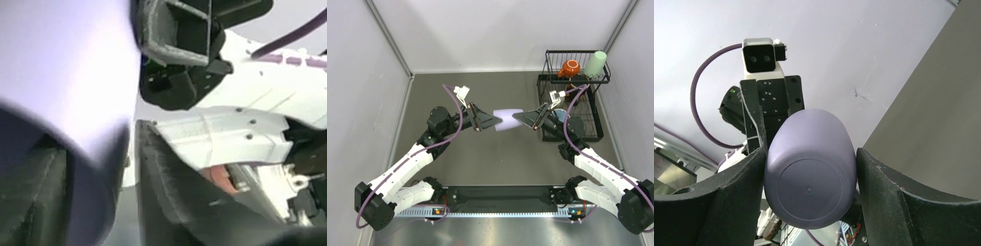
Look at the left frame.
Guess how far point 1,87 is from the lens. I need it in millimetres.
111 millimetres.
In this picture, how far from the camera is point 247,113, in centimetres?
54 centimetres.
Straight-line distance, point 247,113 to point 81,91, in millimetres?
430 millimetres.
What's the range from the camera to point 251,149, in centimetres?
55 centimetres.
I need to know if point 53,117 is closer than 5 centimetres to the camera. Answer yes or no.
No.
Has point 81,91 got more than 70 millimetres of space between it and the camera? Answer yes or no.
Yes.
